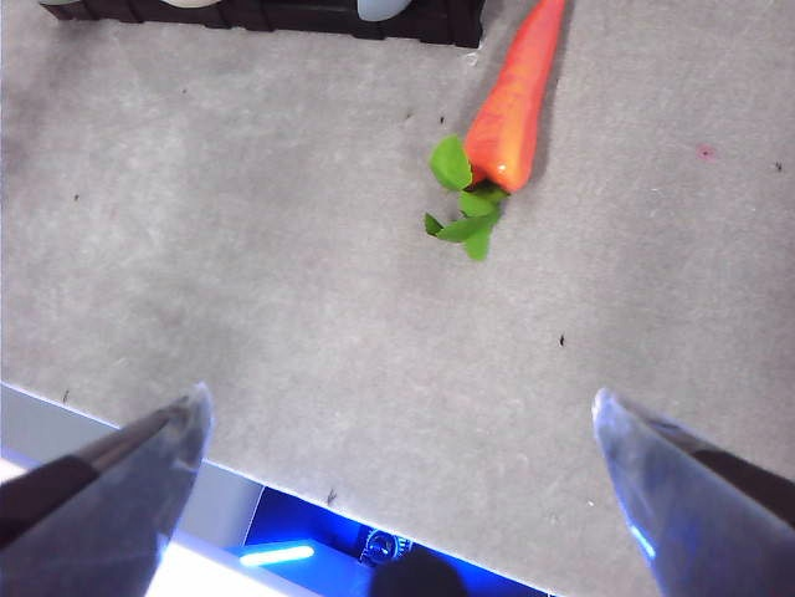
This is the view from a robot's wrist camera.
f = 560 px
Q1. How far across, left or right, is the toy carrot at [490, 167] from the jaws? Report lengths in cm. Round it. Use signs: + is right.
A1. 5

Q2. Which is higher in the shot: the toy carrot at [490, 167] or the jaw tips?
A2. the toy carrot at [490, 167]

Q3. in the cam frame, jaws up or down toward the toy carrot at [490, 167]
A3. up

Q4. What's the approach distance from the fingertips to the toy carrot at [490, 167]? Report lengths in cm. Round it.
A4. 21

